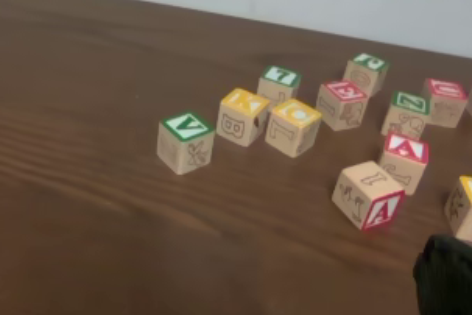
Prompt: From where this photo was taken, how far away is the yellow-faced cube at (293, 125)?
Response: approximately 15.0 in

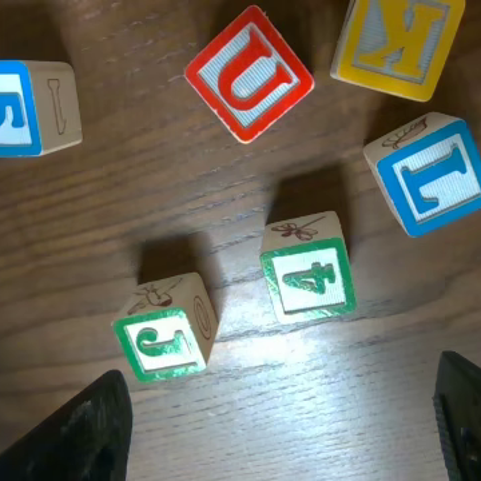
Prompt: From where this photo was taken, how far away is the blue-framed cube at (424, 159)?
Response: approximately 5.4 in

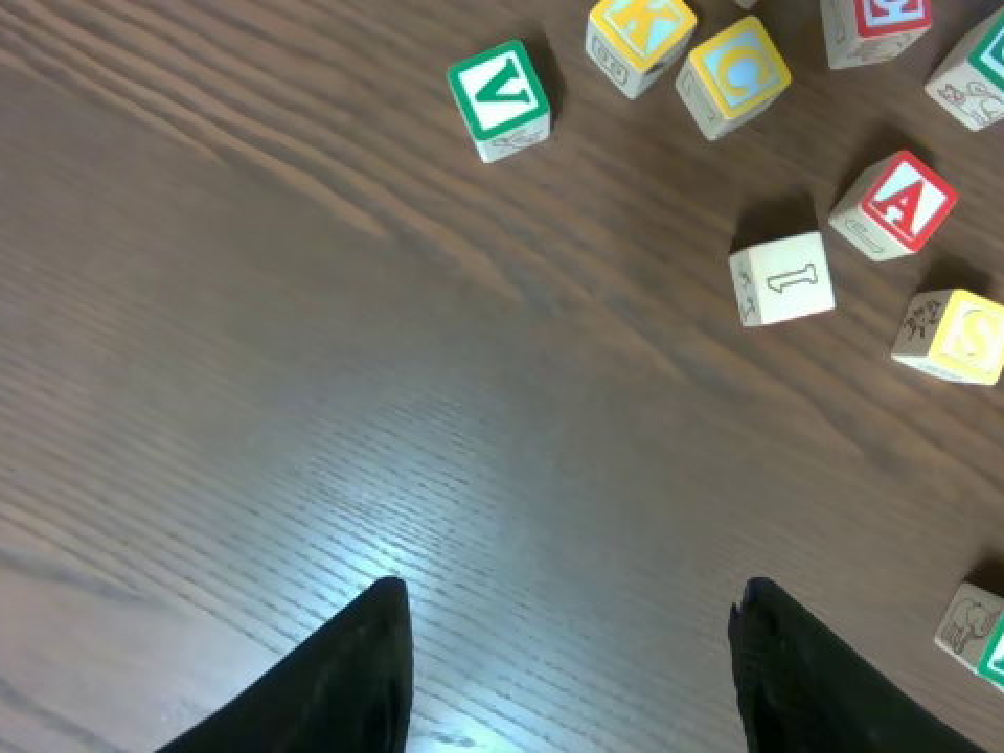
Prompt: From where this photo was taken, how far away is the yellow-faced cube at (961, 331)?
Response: approximately 10.2 in

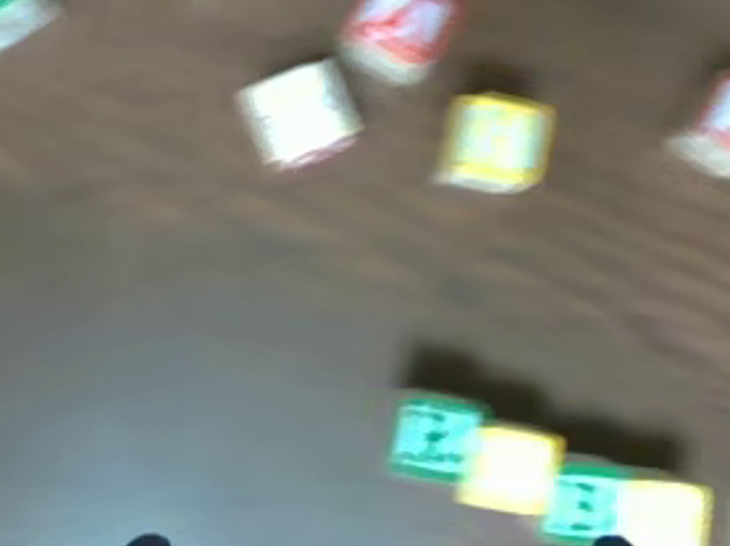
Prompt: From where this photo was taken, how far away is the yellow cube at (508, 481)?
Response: approximately 12.6 in

